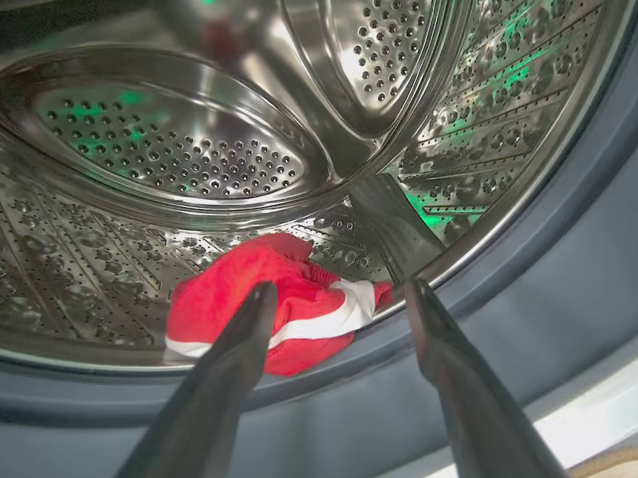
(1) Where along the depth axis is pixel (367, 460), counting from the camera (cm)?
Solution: I'd say 14.0 cm.
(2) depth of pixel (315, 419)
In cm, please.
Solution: 16.0 cm, roughly.
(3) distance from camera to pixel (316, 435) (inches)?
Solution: Depth: 6.1 in.
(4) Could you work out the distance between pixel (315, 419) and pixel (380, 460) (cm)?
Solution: Roughly 3.8 cm in a straight line.
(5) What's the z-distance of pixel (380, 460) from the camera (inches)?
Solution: Roughly 5.4 in.
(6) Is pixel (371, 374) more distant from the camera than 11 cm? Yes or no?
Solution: yes
